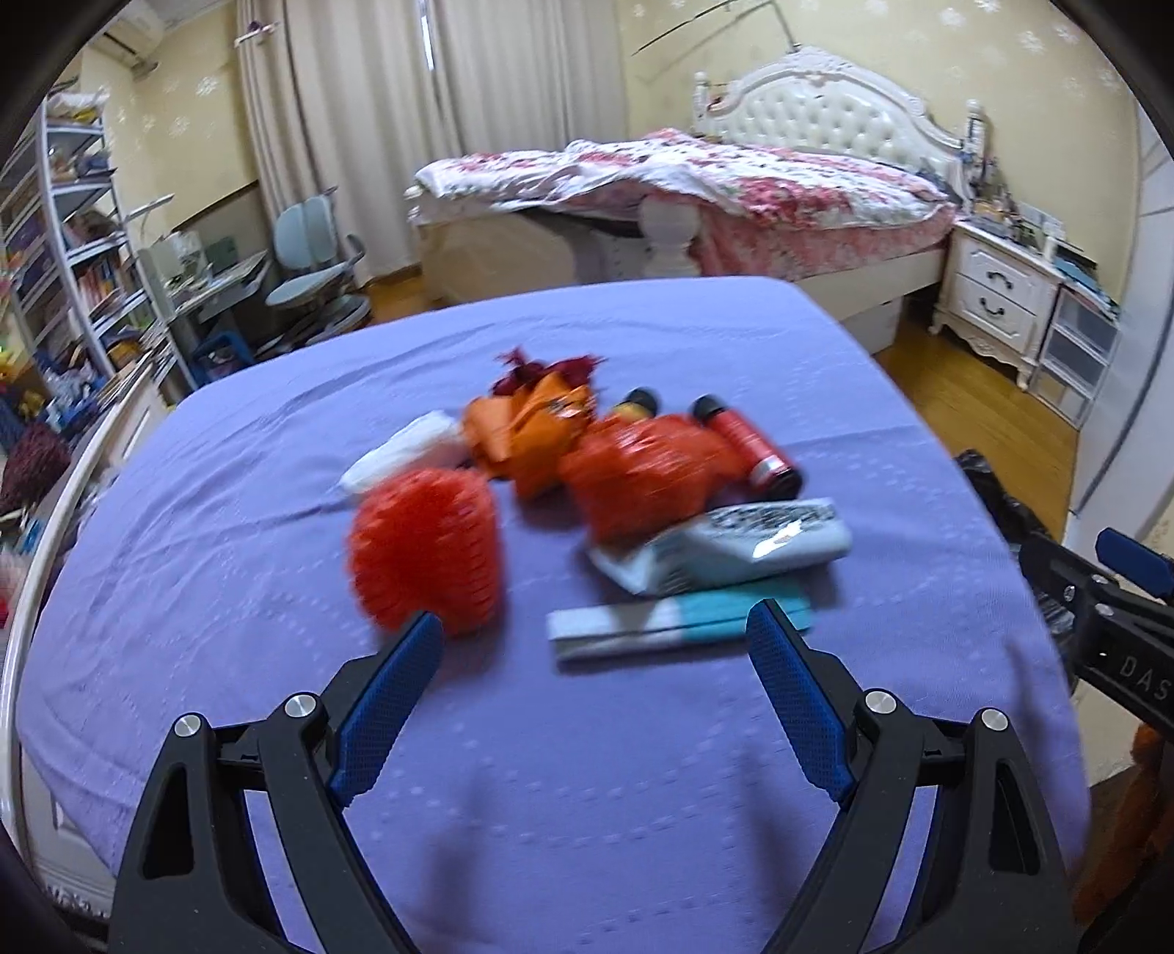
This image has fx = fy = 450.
- Along its longest axis, how long is the orange plastic bag seen at column 637, row 478 (cm)?
= 6.1
- Not the length, the width: how wide is the orange plastic bag seen at column 637, row 478 (cm)?
= 4.1
- What distance separates the red can seen at column 772, row 472 from the black cap seen at column 706, row 405 (cm)?
= 5.6
